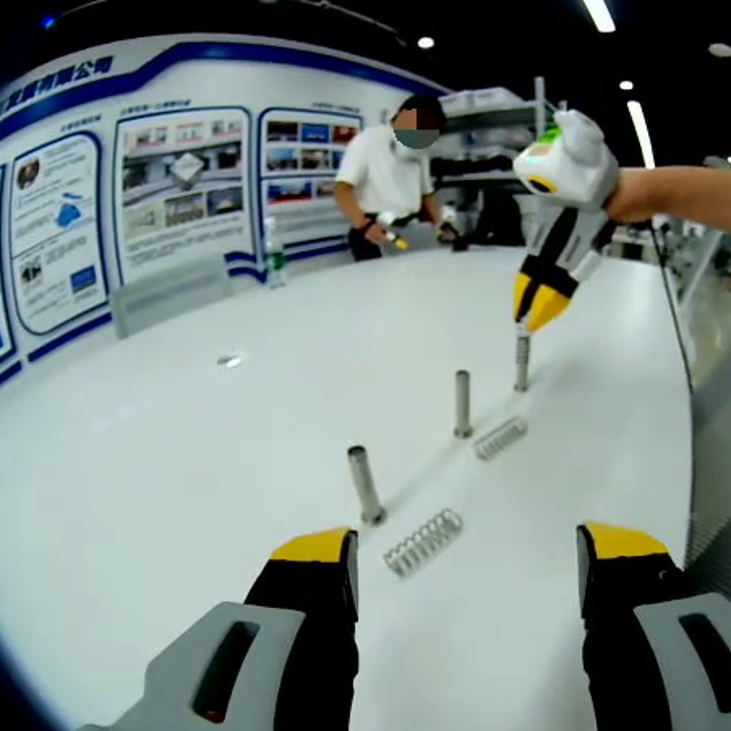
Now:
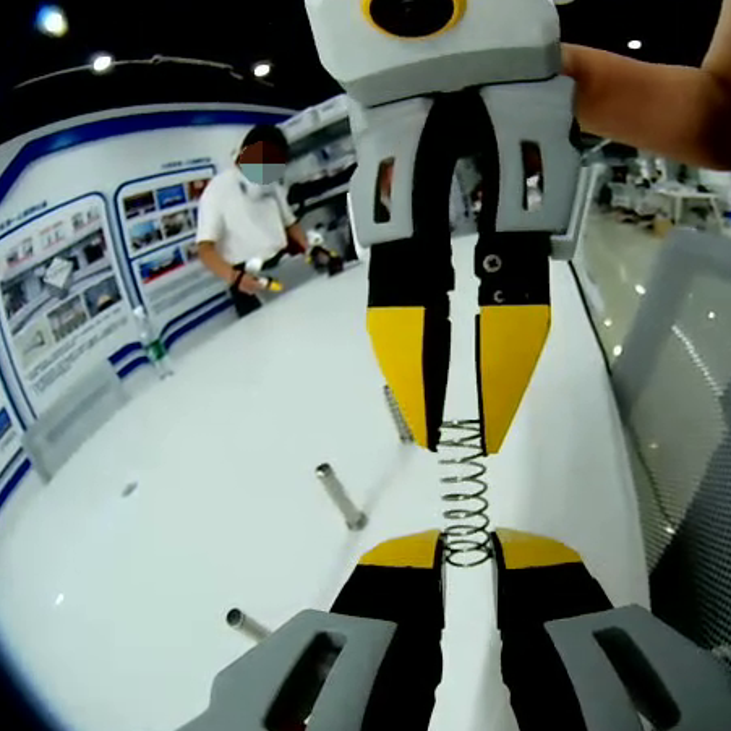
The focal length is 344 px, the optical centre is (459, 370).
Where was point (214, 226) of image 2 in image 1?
[357, 172]
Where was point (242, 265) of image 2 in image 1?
[374, 215]
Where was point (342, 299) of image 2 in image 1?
[466, 273]
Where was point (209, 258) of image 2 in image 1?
[344, 199]
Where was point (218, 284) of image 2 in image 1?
[339, 226]
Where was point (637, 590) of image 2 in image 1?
[675, 545]
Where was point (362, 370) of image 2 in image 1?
[483, 331]
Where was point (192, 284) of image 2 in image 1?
[315, 218]
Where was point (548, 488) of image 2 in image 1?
[625, 454]
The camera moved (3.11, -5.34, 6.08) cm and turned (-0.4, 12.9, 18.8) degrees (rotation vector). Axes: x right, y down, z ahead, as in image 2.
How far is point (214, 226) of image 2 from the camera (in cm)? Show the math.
In image 1: (357, 172)
Lens distortion: too large to triangulate
Estimated depth ≈ 109.9 cm
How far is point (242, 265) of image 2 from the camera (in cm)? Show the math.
In image 1: (374, 215)
Lens distortion: too large to triangulate
Estimated depth ≈ 126.0 cm
